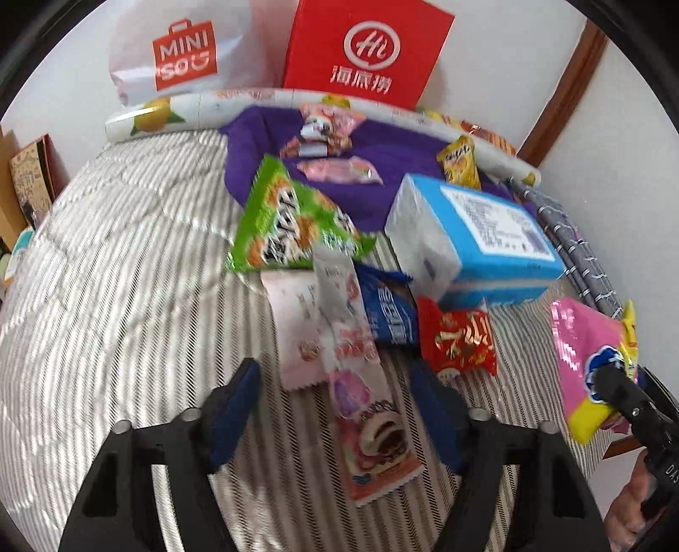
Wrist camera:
Operator: For pixel (486,215) and pixel (124,404), whose distance to the camera is larger?
Robot: pixel (486,215)
Operator: What's the depth of pixel (304,198) in this frame? A rough figure will do.
Robot: approx. 14 centimetres
Operator: Give the range difference of pixel (345,145) relative to pixel (260,429). A rough figure will do.
Robot: approx. 14 centimetres
Operator: Who's closer to the camera, pixel (464,337) or pixel (228,142)?
Robot: pixel (464,337)
Operator: So how far is pixel (260,429) from pixel (486,215)? A rough figure will do.
Robot: approx. 20 centimetres
Operator: Measure how far pixel (304,198) and pixel (345,145) are from each other. A rough figure will do.
Robot: approx. 15 centimetres
Operator: How far does pixel (124,404) sit from pixel (464,337)? A rough figure will do.
Robot: approx. 19 centimetres
